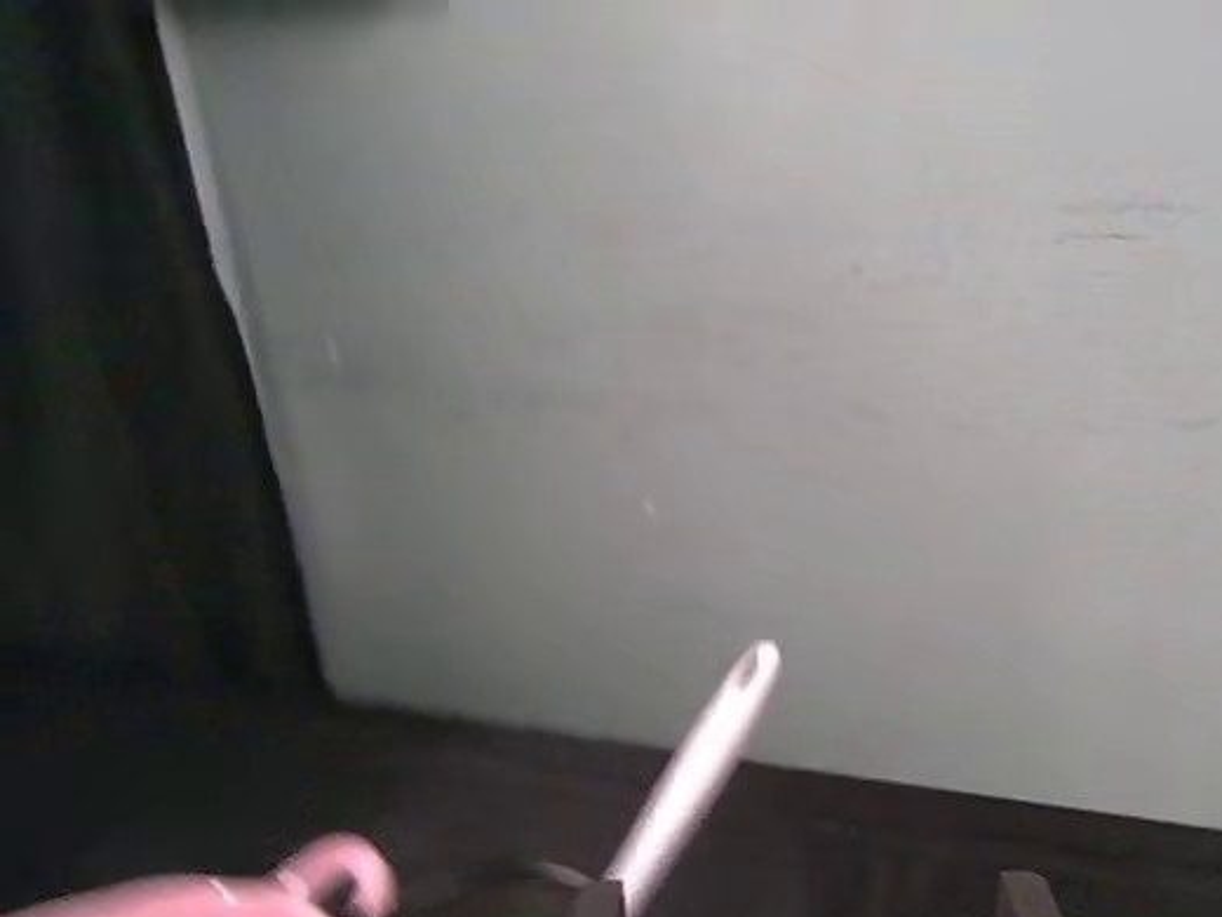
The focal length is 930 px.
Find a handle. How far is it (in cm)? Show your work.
Location: (339, 868)
Edge pixels: (326, 907), (361, 838)
Span in the image = √((361 − 326)² + (907 − 838)²) = 77 px
Physical span ≈ 2.7 cm
Depth = focal length × physical span ÷ span in the image = 930 × 2.7 ÷ 77 = 32.6 cm
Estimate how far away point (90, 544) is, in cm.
84.5
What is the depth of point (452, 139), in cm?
76.0
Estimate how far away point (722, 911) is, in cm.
40.1
